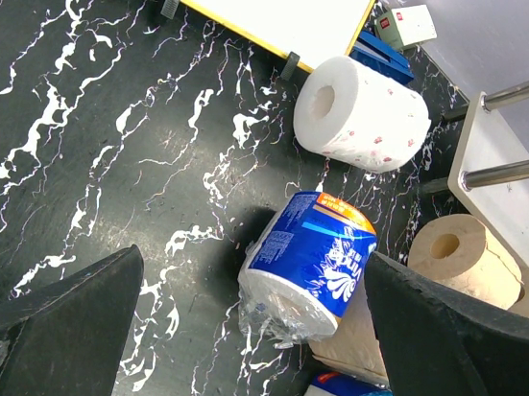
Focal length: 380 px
The arm nudges the white roll at pixel (356, 118) directly toward the tan roll at pixel (455, 252). In which image direction does the white roll at pixel (356, 118) move, right or left?
=> Right.
A horizontal line sweeps down the photo from the top edge. Which of the white roll at pixel (356, 118) or the tan roll at pixel (455, 252) does it touch first?
=> The white roll.
To move the tan roll at pixel (455, 252) toward the middle of the image, do I slide it left or right?
=> Left.
To fix the centring error on the white roll at pixel (356, 118), should the camera be rotated right or left?
=> Right.
